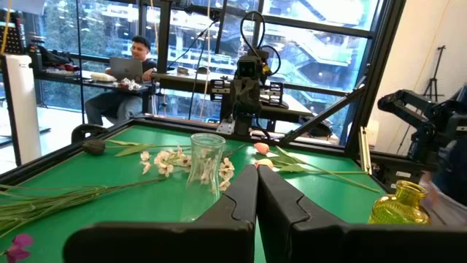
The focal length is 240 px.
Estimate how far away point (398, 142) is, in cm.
325.2
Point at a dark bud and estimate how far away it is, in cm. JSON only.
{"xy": [93, 145], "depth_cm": 54.5}
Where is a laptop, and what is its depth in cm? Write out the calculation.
Pixel: (127, 66)
Opposite edges: (111, 68), (142, 71)
Apparent size = sqrt((142 - 111)^2 + (71 - 68)^2) = 31 px
Physical size: about 28.8 cm
Depth = focal length * physical size / apparent size = 240 * 28.8 / 31 = 223.0 cm
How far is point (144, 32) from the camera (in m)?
3.136
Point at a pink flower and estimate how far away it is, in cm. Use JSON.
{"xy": [261, 147], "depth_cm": 71.1}
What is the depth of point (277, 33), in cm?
333.6
